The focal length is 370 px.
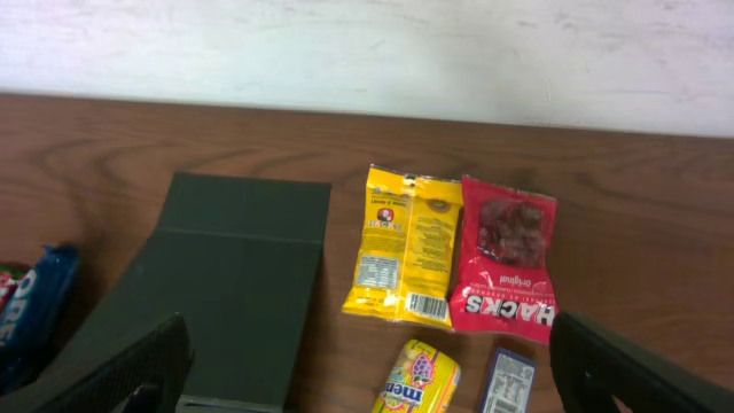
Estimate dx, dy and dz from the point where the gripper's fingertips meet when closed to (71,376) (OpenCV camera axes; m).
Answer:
(-0.050, -0.005, -0.031)

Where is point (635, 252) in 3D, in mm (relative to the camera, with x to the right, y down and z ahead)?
(306, 54, 414)

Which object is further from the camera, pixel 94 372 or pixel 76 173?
pixel 76 173

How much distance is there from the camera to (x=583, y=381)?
0.262ft

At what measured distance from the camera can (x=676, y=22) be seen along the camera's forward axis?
1.200 feet

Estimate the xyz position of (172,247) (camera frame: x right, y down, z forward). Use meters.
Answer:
(-0.212, 0.047, 0.411)

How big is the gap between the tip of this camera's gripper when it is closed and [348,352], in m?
0.31

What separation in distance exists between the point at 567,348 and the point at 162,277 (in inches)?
15.23

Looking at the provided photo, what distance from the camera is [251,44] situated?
45.0cm

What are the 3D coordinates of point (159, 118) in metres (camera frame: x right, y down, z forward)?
(-0.280, -0.118, 0.508)

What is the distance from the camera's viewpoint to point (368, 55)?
0.45 m

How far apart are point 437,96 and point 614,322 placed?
32.9 centimetres

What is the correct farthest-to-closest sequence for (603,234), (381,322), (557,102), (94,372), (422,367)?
(557,102), (603,234), (381,322), (422,367), (94,372)

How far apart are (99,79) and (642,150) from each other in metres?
0.75

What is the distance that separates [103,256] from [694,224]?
0.69 meters

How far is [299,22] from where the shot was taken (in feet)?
1.37

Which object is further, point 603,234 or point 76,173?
point 76,173

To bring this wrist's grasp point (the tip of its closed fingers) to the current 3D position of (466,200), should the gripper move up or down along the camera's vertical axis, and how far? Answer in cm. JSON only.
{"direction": "up", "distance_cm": 4.0}

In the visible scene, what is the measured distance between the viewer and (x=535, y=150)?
1.554 ft

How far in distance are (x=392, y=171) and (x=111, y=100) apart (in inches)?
16.41

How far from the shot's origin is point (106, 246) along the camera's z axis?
17.00 inches

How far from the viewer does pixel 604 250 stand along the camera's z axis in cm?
41.6

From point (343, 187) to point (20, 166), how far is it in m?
0.42

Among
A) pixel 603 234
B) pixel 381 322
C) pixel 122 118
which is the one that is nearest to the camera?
pixel 381 322

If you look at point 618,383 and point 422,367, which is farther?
point 422,367

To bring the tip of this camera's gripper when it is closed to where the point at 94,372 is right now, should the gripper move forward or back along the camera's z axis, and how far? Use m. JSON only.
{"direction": "back", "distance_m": 0.029}

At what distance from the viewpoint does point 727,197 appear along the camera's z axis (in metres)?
0.44
